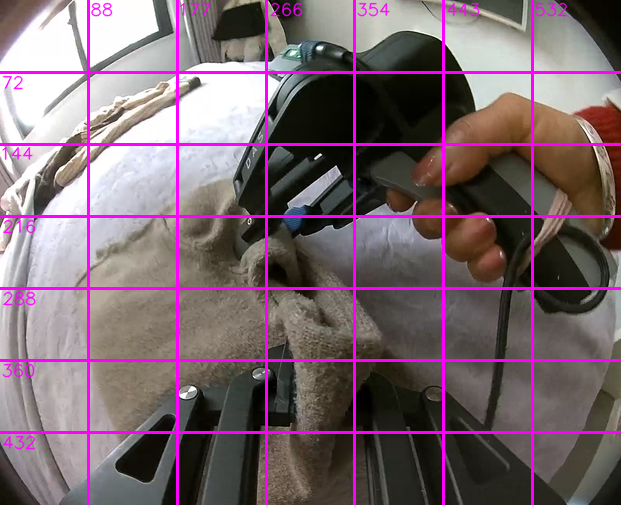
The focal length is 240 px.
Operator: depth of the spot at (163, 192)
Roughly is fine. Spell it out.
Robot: Two hundred ninety millimetres
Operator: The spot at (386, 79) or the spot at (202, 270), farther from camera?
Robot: The spot at (202, 270)
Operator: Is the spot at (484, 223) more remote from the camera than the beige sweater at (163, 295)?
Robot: No
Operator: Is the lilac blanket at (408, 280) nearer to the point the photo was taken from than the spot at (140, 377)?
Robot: No
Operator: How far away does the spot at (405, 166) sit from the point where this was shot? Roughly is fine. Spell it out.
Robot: Ninety-four millimetres
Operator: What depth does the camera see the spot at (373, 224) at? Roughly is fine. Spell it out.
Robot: Two hundred eighteen millimetres
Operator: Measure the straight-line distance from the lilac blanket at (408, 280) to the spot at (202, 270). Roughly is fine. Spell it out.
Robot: One hundred sixty-nine millimetres
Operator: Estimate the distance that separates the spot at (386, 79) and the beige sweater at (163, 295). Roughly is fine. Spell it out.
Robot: Two hundred six millimetres
